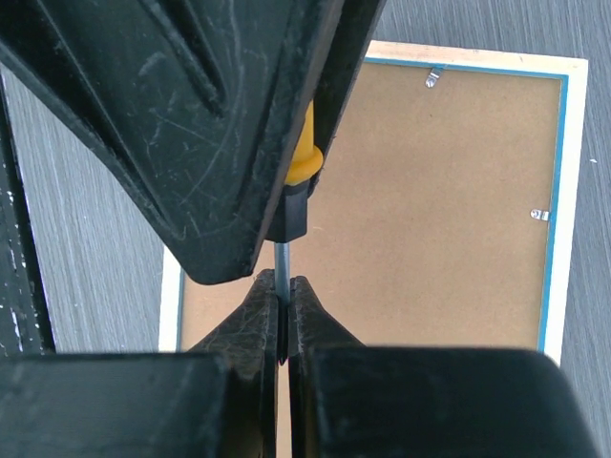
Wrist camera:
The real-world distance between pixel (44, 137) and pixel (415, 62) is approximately 320 mm.
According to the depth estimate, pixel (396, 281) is 351 mm from the camera.
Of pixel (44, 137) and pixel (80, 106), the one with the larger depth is pixel (44, 137).
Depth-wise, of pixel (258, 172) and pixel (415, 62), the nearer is pixel (258, 172).
